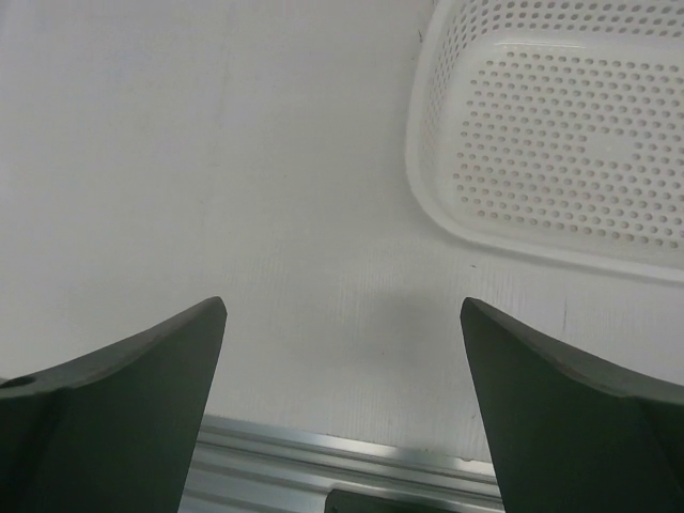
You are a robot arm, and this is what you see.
Looking at this photo, what's the depth of pixel (386, 359), in m? Answer in JSON. Answer: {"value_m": 0.410}
distance pixel (569, 198) and pixel (72, 233)
Report lengths in m. Answer in JSON. Answer: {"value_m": 0.543}
i need the depth for pixel (72, 233)
Report lengths in m. Answer in JSON. Answer: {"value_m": 0.488}
I'd like the distance from the camera to pixel (631, 408). Report lengths in m. Answer in JSON. Answer: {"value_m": 0.062}
Work out how far pixel (532, 111) is from the camera's viewpoint. Report lengths in m. Answer in JSON. Answer: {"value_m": 0.408}
Length of the straight line joining pixel (532, 111) and pixel (631, 408), in m? Answer in JSON. Answer: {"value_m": 0.411}
Estimate depth: pixel (454, 382). Report lengths in m. Answer in JSON. Answer: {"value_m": 0.397}
From the camera, how far is pixel (569, 198), in m? Answer in JSON. Answer: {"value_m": 0.392}
